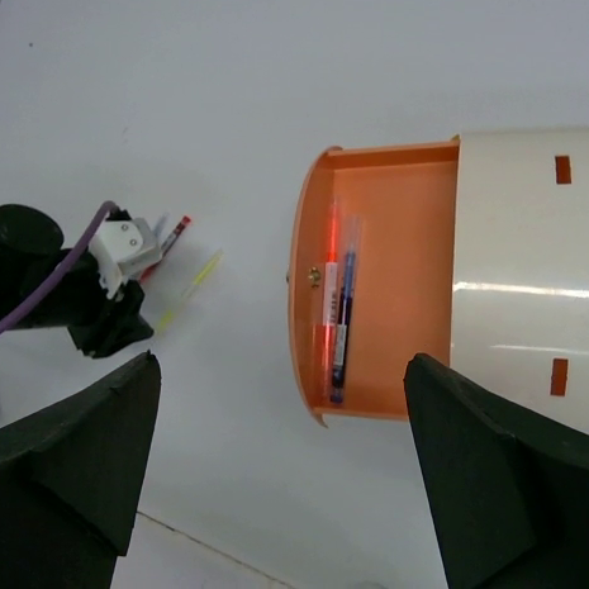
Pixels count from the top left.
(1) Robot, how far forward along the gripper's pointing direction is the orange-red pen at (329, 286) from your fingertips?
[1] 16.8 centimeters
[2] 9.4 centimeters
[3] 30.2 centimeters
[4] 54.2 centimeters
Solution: 1
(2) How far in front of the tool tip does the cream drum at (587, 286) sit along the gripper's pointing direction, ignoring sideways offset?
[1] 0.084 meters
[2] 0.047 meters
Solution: 1
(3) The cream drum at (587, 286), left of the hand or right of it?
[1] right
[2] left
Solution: 1
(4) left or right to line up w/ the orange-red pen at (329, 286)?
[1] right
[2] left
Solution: 1
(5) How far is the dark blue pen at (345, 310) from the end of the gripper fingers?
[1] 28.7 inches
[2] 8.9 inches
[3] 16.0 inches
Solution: 2
